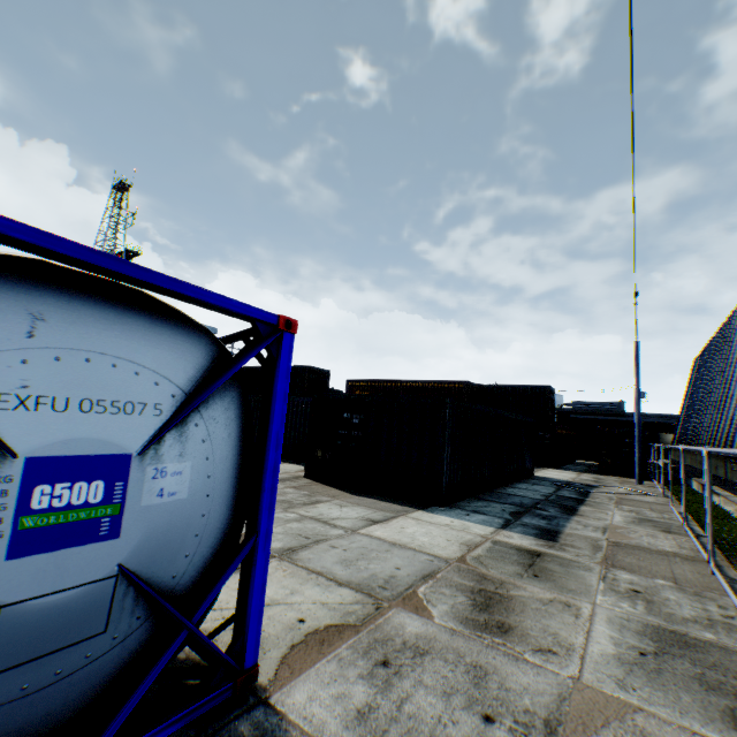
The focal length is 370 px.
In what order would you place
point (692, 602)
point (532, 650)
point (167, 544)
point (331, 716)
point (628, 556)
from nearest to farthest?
point (167, 544) < point (331, 716) < point (532, 650) < point (692, 602) < point (628, 556)

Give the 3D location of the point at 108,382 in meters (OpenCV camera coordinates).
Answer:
(-1.56, 0.09, 2.22)

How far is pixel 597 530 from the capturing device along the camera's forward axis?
8.92 metres

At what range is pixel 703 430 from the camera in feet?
76.3

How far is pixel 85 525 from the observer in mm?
2070

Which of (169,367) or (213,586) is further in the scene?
(213,586)

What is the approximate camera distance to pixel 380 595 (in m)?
4.63

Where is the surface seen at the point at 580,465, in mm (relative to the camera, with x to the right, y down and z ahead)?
(17027, 7798, 29531)

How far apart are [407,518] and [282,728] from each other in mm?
6196

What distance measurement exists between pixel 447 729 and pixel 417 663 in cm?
72

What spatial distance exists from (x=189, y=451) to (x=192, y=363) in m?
0.65

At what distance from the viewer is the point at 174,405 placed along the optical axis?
2.55 m

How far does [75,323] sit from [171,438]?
35.3 inches

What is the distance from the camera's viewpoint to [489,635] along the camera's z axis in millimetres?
3951

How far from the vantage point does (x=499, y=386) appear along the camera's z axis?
30422mm

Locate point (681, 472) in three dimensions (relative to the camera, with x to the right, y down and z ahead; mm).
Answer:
(8160, 2720, 9617)

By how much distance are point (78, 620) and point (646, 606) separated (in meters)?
6.37

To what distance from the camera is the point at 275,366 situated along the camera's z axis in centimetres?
328

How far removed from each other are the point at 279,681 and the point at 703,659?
4313 mm

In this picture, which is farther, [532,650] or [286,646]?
[532,650]

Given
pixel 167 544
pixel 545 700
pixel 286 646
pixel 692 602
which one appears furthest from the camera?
pixel 692 602

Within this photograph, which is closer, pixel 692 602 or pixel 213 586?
pixel 213 586

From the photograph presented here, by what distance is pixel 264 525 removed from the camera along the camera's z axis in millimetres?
3092
